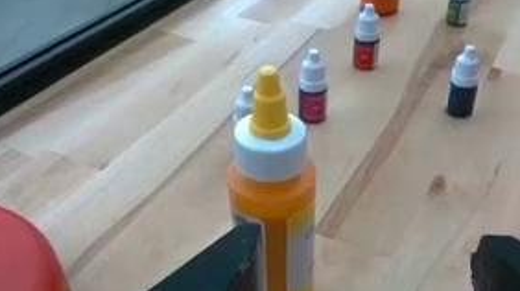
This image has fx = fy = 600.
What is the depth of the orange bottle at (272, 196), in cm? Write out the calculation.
Actual span ≈ 3.4 cm
Edges: (229, 196), (316, 196)
Span in pixels = 316 - 229 = 87 px
Distance = focal length * actual span / span in pixels = 600 * 3.4 / 87 = 23.4 cm
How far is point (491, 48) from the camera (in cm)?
49.1
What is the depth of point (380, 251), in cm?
31.1
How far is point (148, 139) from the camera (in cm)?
38.2
